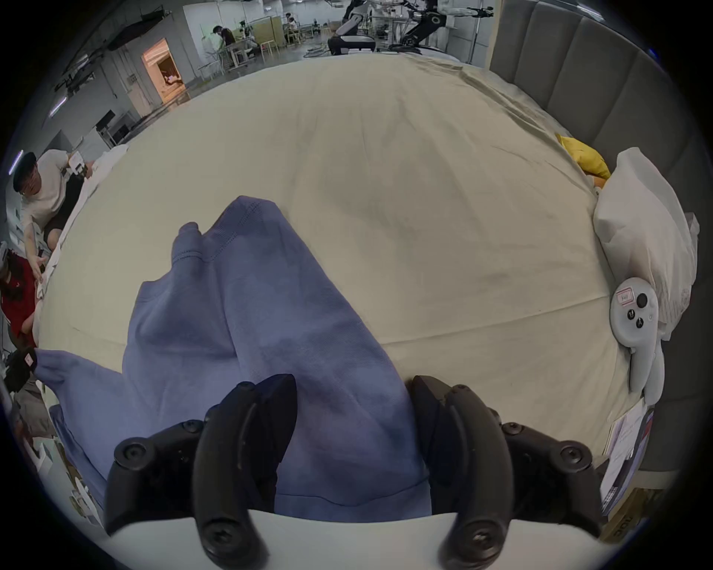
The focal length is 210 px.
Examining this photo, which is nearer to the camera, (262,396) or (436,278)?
(262,396)

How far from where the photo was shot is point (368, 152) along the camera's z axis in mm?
153

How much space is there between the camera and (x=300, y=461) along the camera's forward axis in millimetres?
89

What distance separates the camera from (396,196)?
0.135m

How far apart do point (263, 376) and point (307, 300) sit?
5.3cm

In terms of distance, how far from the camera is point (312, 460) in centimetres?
8.9

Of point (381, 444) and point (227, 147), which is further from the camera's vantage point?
point (227, 147)

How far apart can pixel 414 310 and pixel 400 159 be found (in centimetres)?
12.3

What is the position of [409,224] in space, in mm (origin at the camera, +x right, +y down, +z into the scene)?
(33, -38, 126)

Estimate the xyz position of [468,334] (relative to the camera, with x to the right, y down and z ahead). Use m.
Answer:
(0.061, 0.027, 0.103)

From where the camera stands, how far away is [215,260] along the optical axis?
126 mm

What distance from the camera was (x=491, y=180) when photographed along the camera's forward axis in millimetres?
141

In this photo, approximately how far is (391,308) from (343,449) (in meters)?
0.083

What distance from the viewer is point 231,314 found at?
0.119 m

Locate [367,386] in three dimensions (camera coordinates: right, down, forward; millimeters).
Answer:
(6, 52, 101)

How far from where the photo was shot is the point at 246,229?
12.9 centimetres

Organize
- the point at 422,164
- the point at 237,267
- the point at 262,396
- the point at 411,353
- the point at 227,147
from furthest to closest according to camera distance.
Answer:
the point at 227,147
the point at 422,164
the point at 237,267
the point at 411,353
the point at 262,396

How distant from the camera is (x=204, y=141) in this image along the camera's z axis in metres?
0.193

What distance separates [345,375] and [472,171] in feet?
0.599

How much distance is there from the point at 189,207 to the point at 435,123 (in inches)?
10.26

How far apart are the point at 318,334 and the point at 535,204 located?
0.205 metres

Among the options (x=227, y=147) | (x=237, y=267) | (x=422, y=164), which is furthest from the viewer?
(x=227, y=147)

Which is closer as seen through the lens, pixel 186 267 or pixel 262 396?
pixel 262 396
